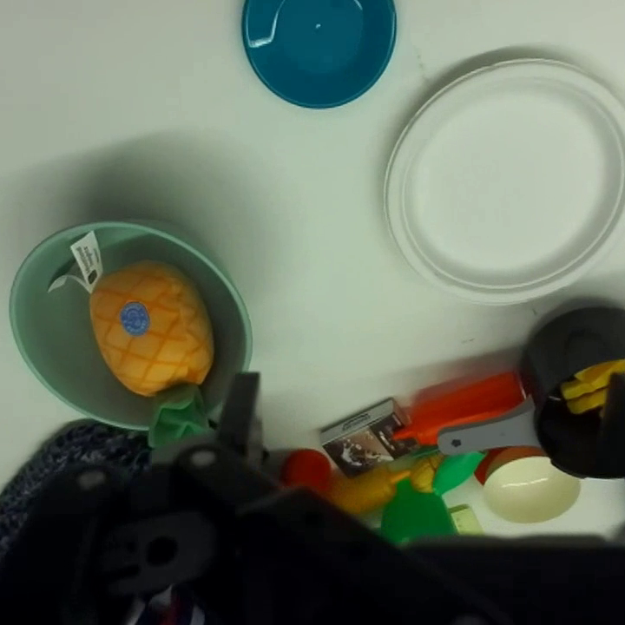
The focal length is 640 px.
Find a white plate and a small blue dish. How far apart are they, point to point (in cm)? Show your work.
White plate: at (514, 181), depth ~ 45.6 cm
Small blue dish: at (320, 51), depth ~ 41.8 cm
Gap in the image plane ~ 16.0 cm
Depth gap = 45.6 - 41.8 = 3.8 cm
Distance = sqrt(gap in the image plane**2 + depth gap**2) = sqrt(16.0**2 + 3.8**2) = 16.4 cm
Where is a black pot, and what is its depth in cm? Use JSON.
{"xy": [560, 344], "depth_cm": 48.7}
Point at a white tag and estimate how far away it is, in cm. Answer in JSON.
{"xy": [87, 257], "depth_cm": 44.3}
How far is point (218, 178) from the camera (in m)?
0.470
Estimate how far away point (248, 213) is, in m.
0.482
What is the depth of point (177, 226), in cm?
49.1
